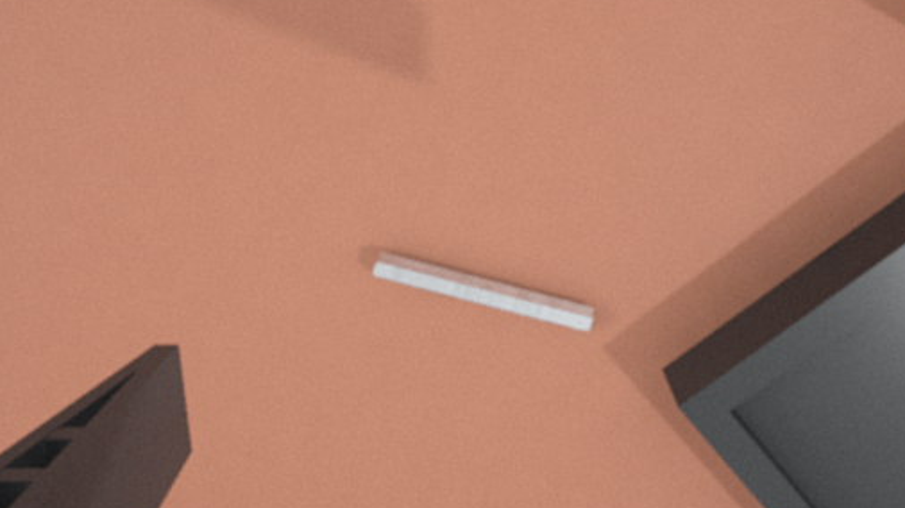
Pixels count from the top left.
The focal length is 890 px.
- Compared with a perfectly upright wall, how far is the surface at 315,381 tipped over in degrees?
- ~90°.
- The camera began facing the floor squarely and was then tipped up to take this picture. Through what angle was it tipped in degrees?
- ~18°.
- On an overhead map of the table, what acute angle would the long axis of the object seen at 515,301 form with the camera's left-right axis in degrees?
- ~15°.
